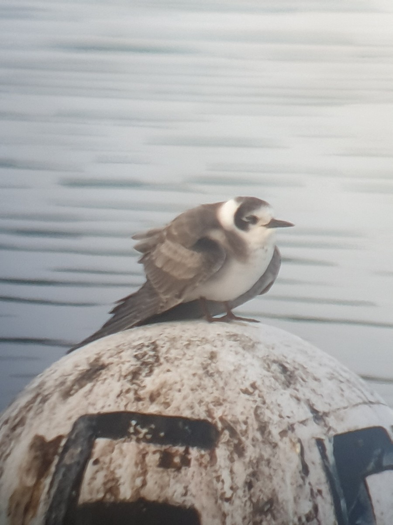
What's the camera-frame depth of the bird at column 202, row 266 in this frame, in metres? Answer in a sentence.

The bird at column 202, row 266 sits 0.751 m from the camera.

